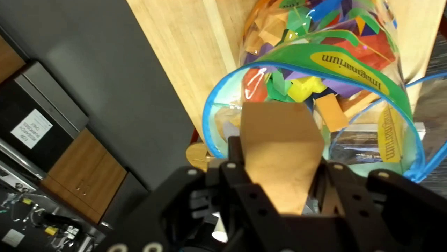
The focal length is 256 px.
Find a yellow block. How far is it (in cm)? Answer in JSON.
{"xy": [279, 150], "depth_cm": 11.6}
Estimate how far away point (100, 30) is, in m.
1.95
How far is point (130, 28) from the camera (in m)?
1.87
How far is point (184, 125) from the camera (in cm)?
254.2
